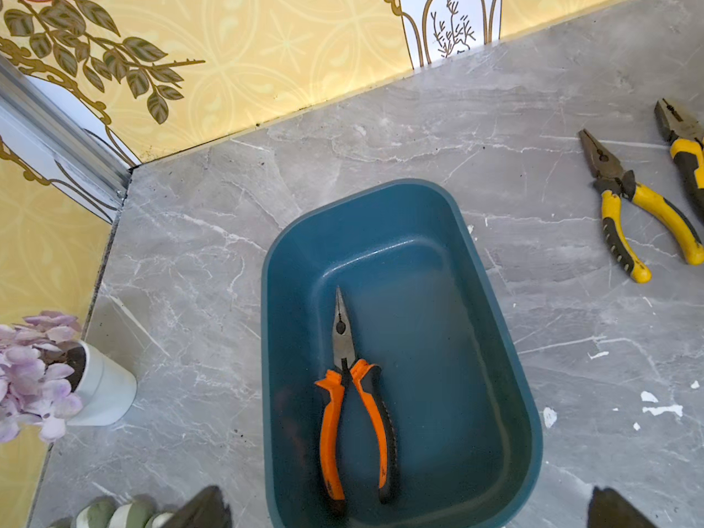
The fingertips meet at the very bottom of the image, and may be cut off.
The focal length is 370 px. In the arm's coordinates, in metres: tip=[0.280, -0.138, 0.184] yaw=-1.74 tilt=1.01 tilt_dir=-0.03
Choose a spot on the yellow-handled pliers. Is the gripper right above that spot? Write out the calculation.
Yellow-handled pliers: at (701, 151)
Where the gripper would land: (458, 520)
Error right in the picture ~ 0.226 m
Error up in the picture ~ 0.252 m
Picture right, in the arm's axes = (cos(yaw), sin(yaw)) = (cos(-1.74), sin(-1.74)) = (-0.168, -0.986)
Picture up, in the arm's axes = (-sin(yaw), cos(yaw)) = (0.986, -0.168)
Move = error right * picture right + error up * picture up = 0.226 * (-0.168, -0.986) + 0.252 * (0.986, -0.168) = (0.211, -0.265) m
Goal = tip + move = (0.280, -0.138) + (0.211, -0.265) = (0.491, -0.403) m
Distance to move = sqrt(0.211**2 + (-0.265)**2) = 0.339 m
Lined up (within 0.02 m)? 0.339 >= 0.02, so no
